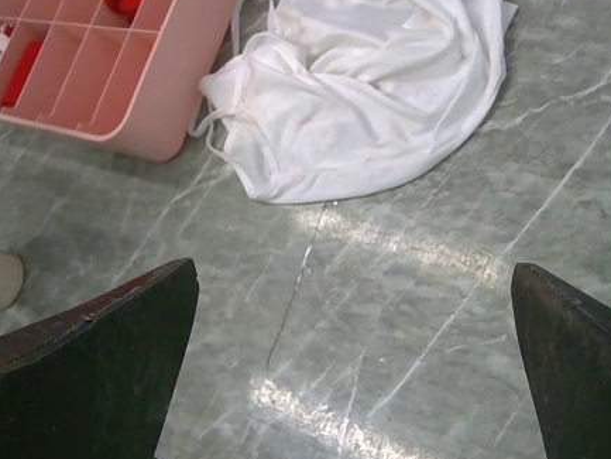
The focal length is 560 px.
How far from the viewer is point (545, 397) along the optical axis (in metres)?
0.12

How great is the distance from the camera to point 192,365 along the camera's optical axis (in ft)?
1.65

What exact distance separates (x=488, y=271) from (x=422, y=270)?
0.05 m

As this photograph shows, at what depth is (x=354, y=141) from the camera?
18.35 inches

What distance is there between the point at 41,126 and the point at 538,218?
1.487 ft

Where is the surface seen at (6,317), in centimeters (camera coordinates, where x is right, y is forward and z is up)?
(-31.6, 63.1, -9.2)

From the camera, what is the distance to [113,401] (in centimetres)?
11.1

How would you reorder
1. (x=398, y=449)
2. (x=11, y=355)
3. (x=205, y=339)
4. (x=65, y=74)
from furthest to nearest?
(x=65, y=74), (x=205, y=339), (x=398, y=449), (x=11, y=355)

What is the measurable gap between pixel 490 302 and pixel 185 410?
10.86 inches

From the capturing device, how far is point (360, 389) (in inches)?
16.80

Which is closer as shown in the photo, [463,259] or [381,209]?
[463,259]

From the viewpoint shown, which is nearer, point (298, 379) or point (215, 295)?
point (298, 379)

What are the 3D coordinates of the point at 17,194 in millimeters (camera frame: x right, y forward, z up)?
(-328, 675, 41)

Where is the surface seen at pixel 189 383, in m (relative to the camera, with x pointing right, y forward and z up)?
(-0.099, 0.500, -0.133)

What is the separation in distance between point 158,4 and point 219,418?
15.77 inches

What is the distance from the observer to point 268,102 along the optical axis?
19.72 inches

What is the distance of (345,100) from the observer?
469 mm

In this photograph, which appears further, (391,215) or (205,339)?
(205,339)

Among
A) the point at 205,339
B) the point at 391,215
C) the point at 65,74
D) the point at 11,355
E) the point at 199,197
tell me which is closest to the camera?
the point at 11,355

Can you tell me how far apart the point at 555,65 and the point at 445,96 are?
0.09 meters

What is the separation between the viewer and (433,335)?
410 millimetres

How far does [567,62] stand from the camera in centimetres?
41.1

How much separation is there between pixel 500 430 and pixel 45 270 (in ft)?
1.59
